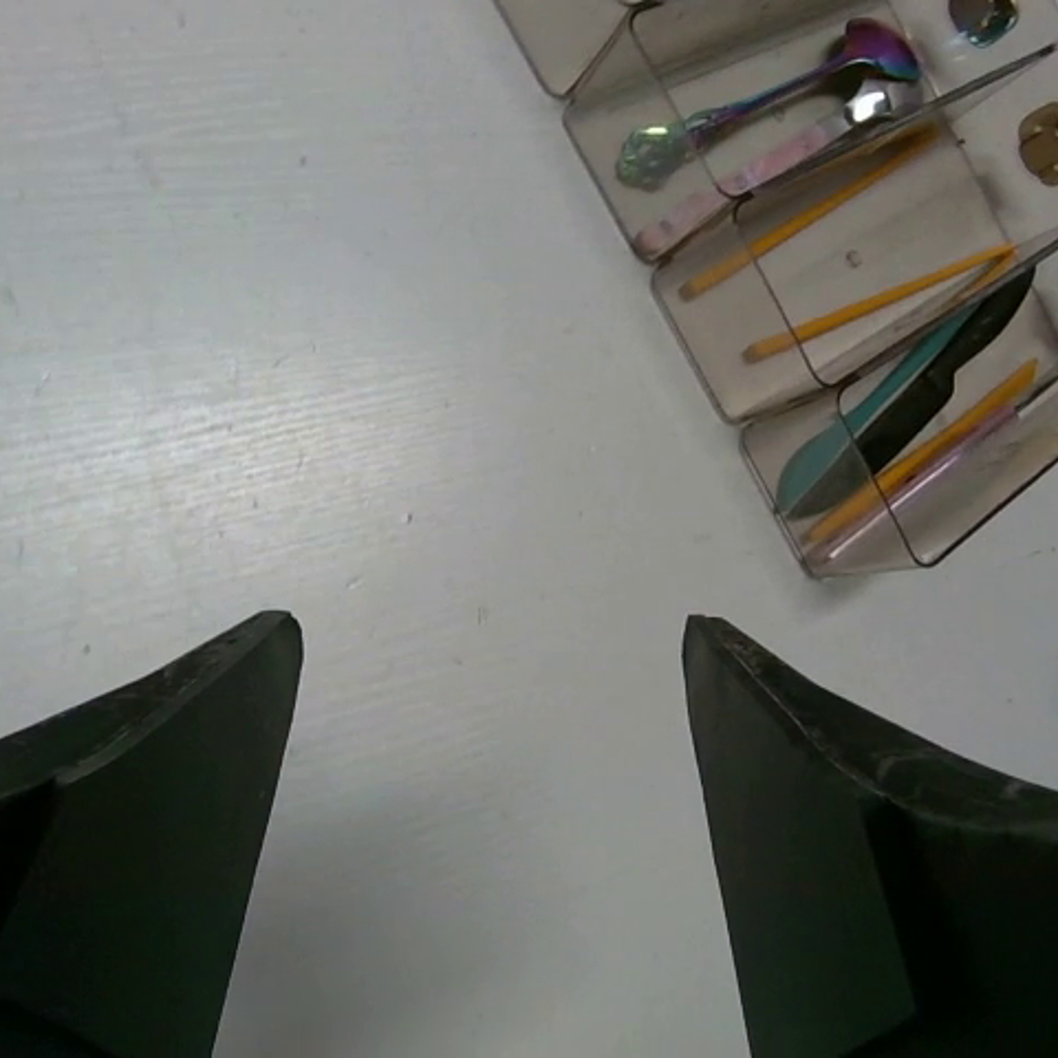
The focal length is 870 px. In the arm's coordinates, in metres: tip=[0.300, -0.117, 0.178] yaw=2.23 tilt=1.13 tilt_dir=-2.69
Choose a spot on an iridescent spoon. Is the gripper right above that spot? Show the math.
Iridescent spoon: at (655, 153)
Going straight down, the gripper lands at: (318, 671)
Gap right in the picture ≈ 0.108 m
Gap up in the picture ≈ 0.196 m
Picture right, in the arm's axes = (cos(yaw), sin(yaw)) = (cos(2.23), sin(2.23)) = (-0.612, 0.790)
Picture up, in the arm's axes = (-sin(yaw), cos(yaw)) = (-0.790, -0.612)
Move = gap right · picture right + gap up · picture up = 0.108 · (-0.612, 0.790) + 0.196 · (-0.790, -0.612) = (-0.221, -0.035) m
New position = tip + move = (0.300, -0.117) + (-0.221, -0.035) = (0.079, -0.152) m
Length of the move = √((-0.221)² + (-0.035)²) = 0.224 m
Lined up (within 0.02 m)? 0.224 ≥ 0.02, so no
